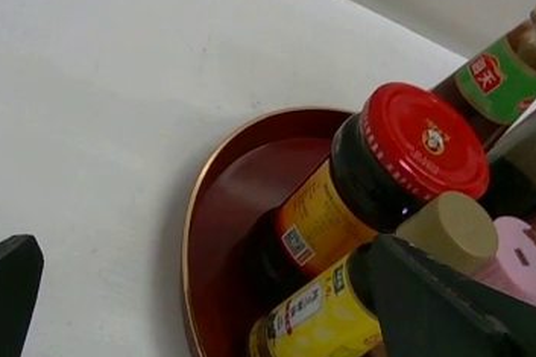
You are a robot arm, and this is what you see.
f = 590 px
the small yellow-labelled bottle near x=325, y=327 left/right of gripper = right
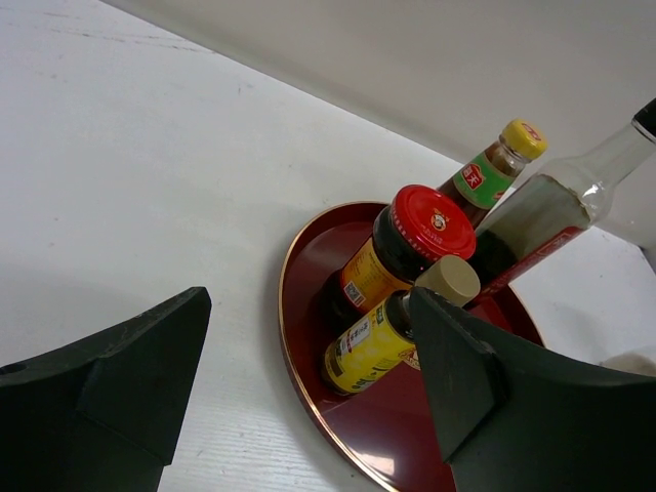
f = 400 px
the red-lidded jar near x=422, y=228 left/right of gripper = right
